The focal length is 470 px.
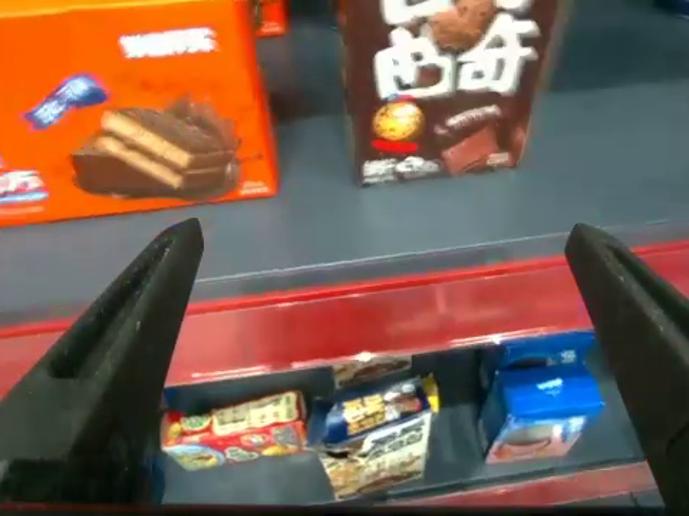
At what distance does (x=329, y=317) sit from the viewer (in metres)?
0.218

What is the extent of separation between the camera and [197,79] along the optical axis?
0.196m

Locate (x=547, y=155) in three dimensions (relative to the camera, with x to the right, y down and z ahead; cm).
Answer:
(11.6, -5.9, 26.6)

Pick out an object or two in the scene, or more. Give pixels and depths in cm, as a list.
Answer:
- orange box (76, 106): 20.2 cm
- brown box (454, 79): 21.0 cm

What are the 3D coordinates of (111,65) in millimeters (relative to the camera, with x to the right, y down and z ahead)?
(-94, -78, 189)

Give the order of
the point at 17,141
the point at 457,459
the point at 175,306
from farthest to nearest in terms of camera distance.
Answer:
the point at 457,459 > the point at 17,141 > the point at 175,306

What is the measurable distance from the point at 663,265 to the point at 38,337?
29.8cm

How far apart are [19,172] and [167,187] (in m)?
0.069

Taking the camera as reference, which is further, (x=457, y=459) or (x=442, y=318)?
(x=457, y=459)

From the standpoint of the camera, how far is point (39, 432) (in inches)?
2.64

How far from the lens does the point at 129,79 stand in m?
0.194

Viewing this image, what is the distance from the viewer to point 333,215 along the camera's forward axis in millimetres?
242

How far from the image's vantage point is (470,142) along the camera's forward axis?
0.782ft

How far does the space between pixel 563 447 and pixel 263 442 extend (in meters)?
0.352

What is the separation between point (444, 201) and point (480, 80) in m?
0.061

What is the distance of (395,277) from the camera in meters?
0.220

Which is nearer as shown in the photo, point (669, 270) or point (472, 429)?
point (669, 270)

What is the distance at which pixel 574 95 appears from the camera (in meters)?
0.305
